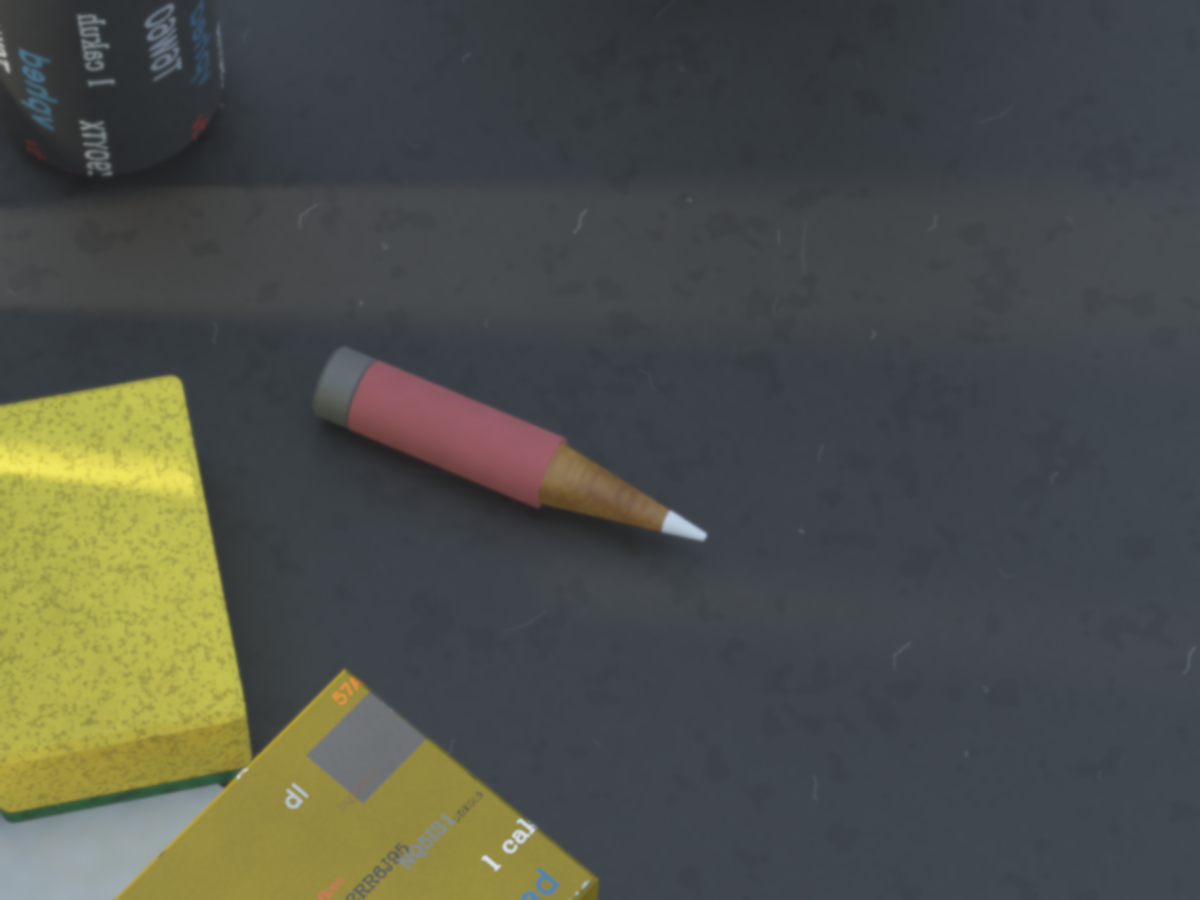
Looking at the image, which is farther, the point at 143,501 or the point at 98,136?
the point at 98,136

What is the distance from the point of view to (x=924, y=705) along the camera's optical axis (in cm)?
91.8

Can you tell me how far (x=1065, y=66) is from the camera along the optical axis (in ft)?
3.299

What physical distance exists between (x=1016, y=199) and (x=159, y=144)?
0.222m

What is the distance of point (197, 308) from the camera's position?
963 mm

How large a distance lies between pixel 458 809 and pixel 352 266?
27.6cm

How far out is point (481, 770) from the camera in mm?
906

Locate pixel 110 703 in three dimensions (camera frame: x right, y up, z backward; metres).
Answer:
(-0.113, -0.058, -0.870)

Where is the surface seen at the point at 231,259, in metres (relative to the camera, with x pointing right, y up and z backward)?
(-0.095, 0.049, -0.970)

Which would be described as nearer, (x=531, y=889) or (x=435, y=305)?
(x=531, y=889)

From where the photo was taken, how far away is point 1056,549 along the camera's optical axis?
93.8cm

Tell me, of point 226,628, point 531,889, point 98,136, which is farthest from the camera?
point 98,136

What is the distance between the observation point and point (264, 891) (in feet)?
2.342

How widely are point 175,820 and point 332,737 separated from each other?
178 mm

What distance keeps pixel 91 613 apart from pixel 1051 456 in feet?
0.803

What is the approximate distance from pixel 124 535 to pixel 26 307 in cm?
9.7

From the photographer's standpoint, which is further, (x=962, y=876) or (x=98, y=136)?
(x=98, y=136)

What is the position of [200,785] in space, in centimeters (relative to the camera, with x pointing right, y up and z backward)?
(-9.5, -8.0, -89.9)

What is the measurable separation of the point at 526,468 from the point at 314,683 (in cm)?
7.4

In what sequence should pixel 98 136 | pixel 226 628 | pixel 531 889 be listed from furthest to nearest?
pixel 98 136 → pixel 226 628 → pixel 531 889

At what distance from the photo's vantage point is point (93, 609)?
2.891 ft

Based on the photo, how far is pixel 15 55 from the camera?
3.067ft

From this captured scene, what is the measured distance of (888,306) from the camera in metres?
0.969
